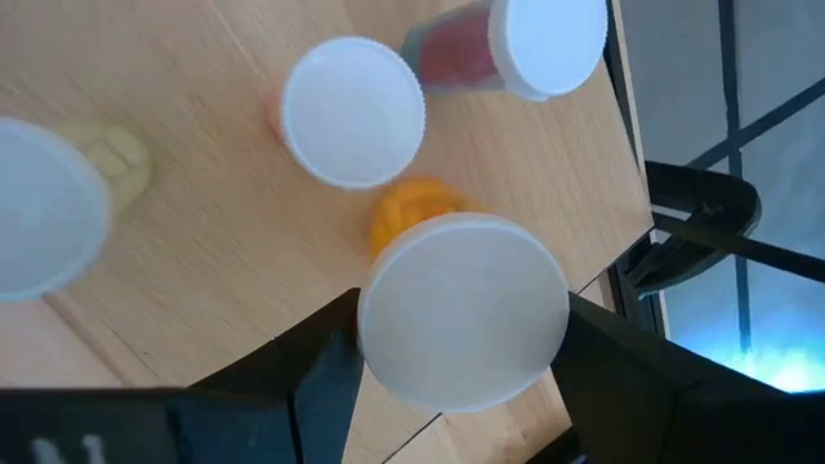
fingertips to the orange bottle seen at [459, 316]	2.3 cm.
